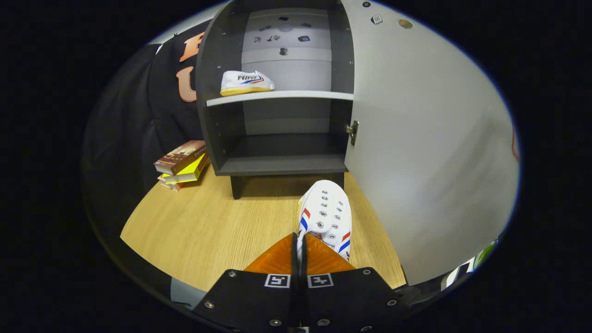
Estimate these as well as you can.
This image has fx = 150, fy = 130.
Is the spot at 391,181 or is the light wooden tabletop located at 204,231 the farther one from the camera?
the light wooden tabletop located at 204,231
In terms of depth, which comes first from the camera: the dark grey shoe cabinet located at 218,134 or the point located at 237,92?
I'd say the point located at 237,92.
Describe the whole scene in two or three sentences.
A dark grey cabinet with its door open stands on a light wooden surface, and a white shoe with a yellowish sole rests on its shelf. Another white shoe with red and blue stripes is in front of the cabinet, by the tips of a gripper. A small stack of brown and yellow boxes or books sits to the left, next to dark fabric with orange lettering.
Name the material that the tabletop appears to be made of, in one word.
Wood
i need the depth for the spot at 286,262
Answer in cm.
It's 8.9 centimetres away.
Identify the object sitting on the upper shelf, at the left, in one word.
Shoe
